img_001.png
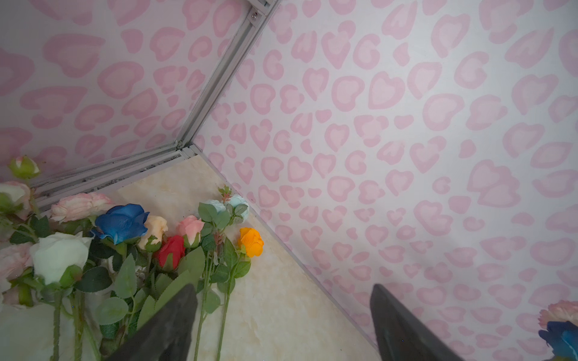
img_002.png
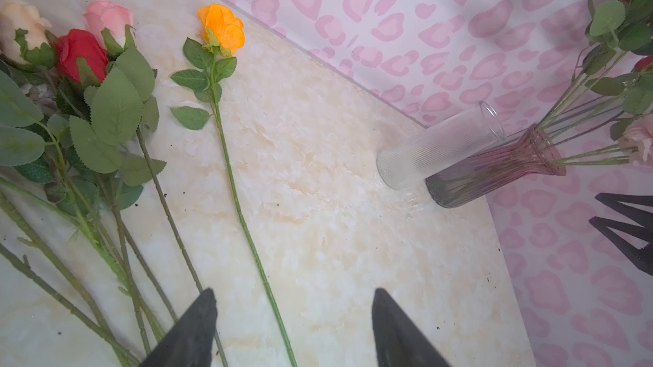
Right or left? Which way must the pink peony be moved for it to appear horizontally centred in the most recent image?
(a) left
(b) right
(b) right
